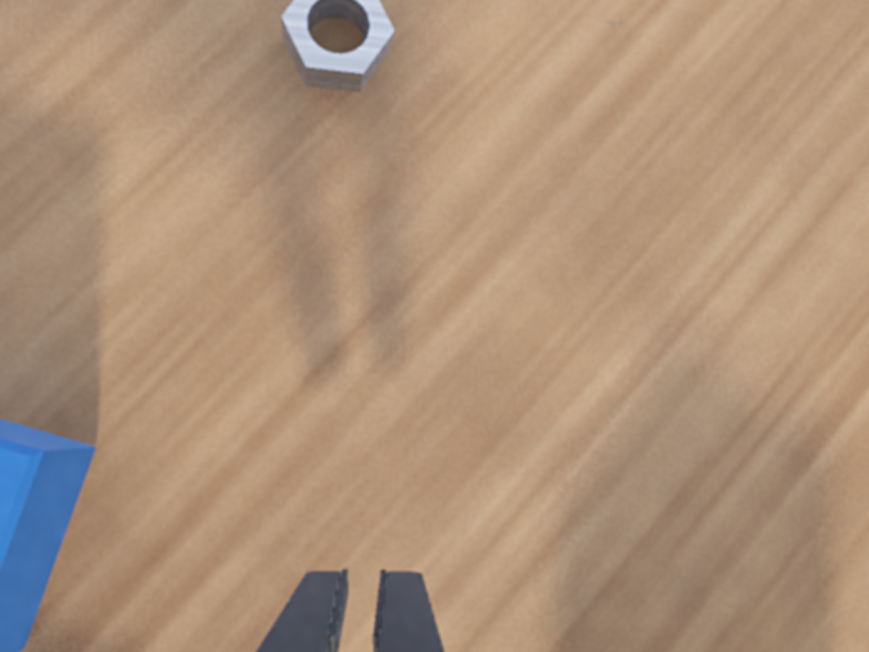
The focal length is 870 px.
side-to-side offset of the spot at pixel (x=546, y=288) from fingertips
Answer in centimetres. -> Right: 2.9 centimetres.
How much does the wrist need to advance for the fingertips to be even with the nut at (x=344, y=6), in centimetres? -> 4.8 centimetres.
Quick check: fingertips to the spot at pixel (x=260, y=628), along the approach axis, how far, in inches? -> 0.5 inches.
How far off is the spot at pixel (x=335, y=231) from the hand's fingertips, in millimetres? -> 58 millimetres.
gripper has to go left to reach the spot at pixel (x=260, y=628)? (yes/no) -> Yes.
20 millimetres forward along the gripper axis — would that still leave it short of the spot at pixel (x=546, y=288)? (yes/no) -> Yes.
